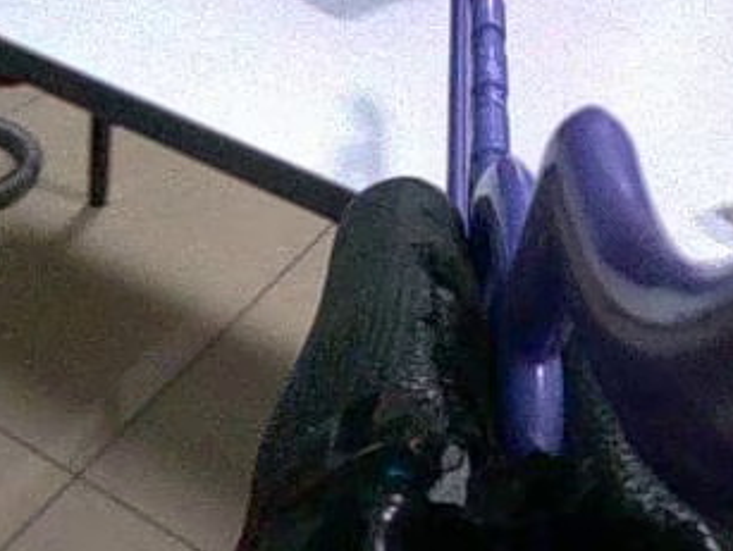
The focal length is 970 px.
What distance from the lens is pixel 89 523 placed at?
966 millimetres

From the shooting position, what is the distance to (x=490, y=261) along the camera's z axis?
0.09 metres

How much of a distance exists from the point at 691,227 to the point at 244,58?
16.4 centimetres

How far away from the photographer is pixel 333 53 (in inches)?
13.92

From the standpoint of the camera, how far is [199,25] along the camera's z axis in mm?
357

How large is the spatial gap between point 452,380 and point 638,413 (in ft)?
0.04

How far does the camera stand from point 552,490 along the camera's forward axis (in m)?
0.07

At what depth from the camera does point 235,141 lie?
0.31m

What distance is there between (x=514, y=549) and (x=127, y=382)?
41.44 inches

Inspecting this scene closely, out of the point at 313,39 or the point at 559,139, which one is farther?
the point at 313,39

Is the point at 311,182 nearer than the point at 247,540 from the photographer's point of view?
No

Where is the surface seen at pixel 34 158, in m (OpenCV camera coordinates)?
(-0.436, -0.156, 1.290)

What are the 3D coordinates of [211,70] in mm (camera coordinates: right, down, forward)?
(-54, -71, 334)

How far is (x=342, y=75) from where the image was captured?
342mm

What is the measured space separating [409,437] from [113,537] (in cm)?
95.3

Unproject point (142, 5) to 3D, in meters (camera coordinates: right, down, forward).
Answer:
(-0.085, -0.102, 0.363)

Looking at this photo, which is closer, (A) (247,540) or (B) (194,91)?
(A) (247,540)

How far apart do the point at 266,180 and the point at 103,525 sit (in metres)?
0.74

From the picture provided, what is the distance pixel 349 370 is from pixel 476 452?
0.01 metres

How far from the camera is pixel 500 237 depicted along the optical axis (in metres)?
0.09

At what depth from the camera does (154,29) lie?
35.1 centimetres
